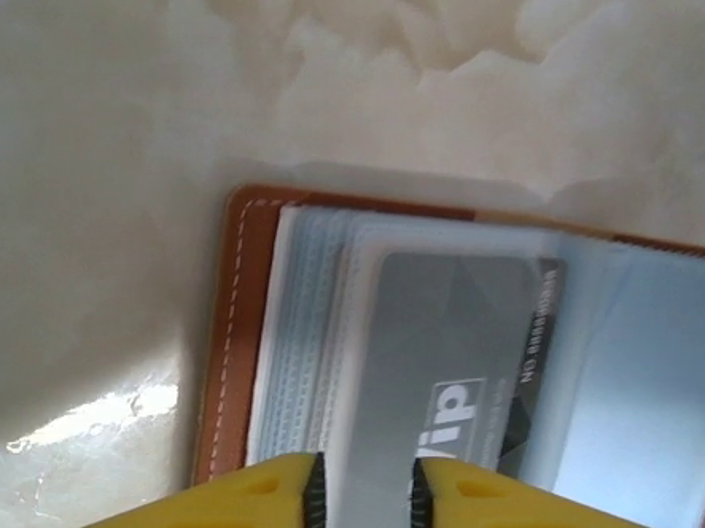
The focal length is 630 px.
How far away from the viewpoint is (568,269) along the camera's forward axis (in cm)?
14.6

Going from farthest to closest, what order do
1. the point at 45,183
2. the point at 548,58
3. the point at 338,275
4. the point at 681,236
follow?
the point at 681,236, the point at 548,58, the point at 338,275, the point at 45,183

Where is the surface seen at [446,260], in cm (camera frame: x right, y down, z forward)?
(1.9, -0.1, 12.6)

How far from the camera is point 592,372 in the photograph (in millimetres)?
156

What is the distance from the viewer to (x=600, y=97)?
157 millimetres

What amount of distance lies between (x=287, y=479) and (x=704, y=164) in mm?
170

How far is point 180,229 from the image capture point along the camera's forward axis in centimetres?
10.9

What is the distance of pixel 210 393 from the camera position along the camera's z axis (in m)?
0.12

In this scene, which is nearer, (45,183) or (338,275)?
(45,183)

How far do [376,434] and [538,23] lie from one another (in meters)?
0.10

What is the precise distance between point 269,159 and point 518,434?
0.291 feet

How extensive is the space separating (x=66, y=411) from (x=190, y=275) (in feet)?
0.10

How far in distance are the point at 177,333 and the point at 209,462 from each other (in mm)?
27

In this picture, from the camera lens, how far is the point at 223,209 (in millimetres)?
112

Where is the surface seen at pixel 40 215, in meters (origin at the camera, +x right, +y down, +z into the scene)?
(-0.048, -0.008, 0.097)

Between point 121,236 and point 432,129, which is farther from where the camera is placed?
point 432,129

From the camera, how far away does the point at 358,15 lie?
11.7cm

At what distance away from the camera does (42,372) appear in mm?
103

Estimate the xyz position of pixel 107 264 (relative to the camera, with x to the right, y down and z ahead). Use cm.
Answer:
(-4.1, 0.0, 10.5)

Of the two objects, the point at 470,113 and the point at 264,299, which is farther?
the point at 470,113

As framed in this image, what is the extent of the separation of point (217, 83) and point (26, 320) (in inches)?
1.95

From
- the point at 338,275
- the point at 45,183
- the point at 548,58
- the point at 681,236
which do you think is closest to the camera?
the point at 45,183

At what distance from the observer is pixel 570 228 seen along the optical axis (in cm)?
16.3
